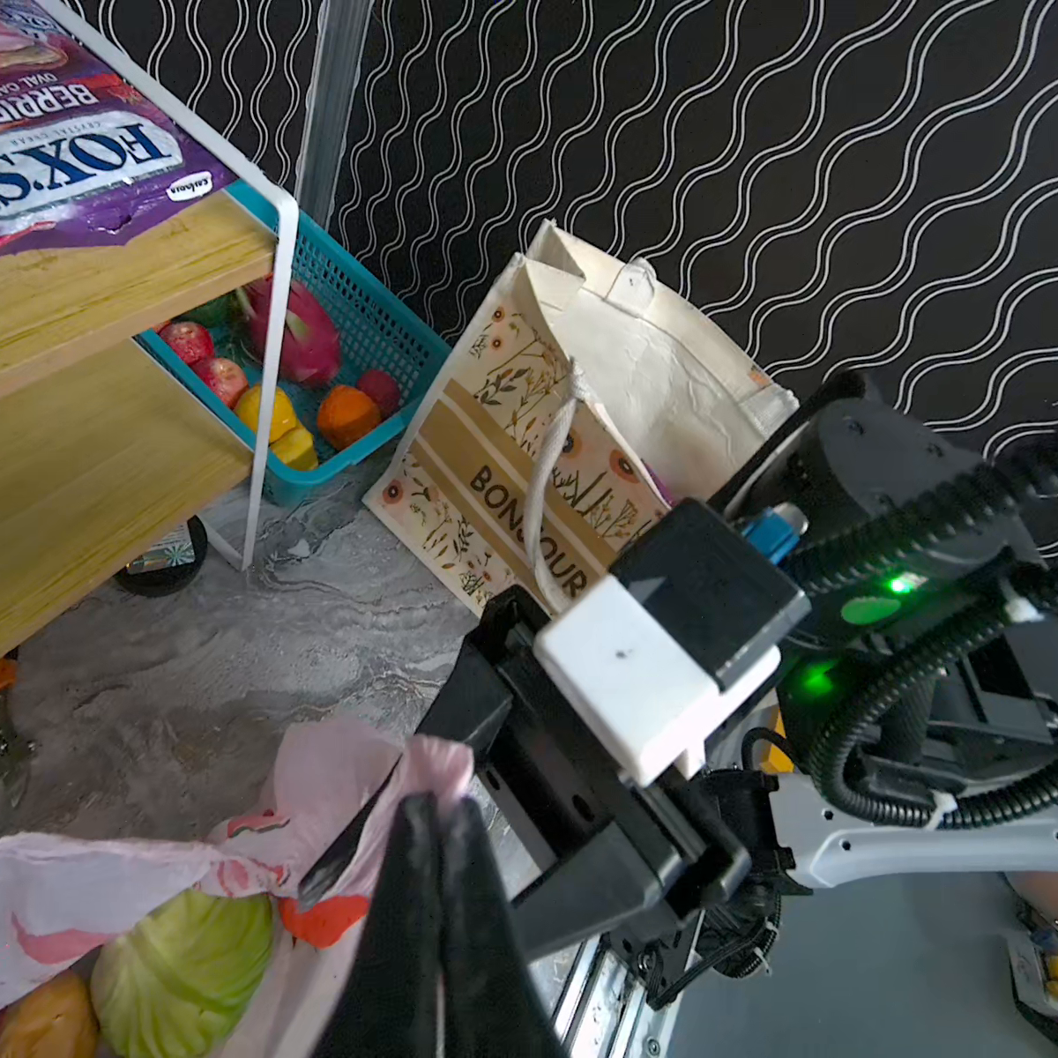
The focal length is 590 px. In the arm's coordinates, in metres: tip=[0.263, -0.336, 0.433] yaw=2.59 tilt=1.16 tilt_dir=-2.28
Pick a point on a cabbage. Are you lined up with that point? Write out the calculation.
Cabbage: at (175, 979)
Spot straight below the gripper: (248, 954)
Error right in the image ≈ -0.038 m
Error up in the image ≈ -0.011 m
Image right, in the arm's axes = (cos(yaw), sin(yaw)) = (cos(2.59), sin(2.59)) = (-0.852, 0.524)
Image up, in the arm's axes = (-sin(yaw), cos(yaw)) = (-0.524, -0.852)
Move = error right * image right + error up * image up = -0.038 * (-0.852, 0.524) + (-0.011) * (-0.524, -0.852) = (0.038, -0.011) m
Goal = tip + move = (0.263, -0.336) + (0.038, -0.011) = (0.301, -0.347) m
Length of the move = sqrt(0.038^2 + (-0.011)^2) = 0.040 m
Lined up (within 0.02 m)? 0.040 >= 0.02, so no
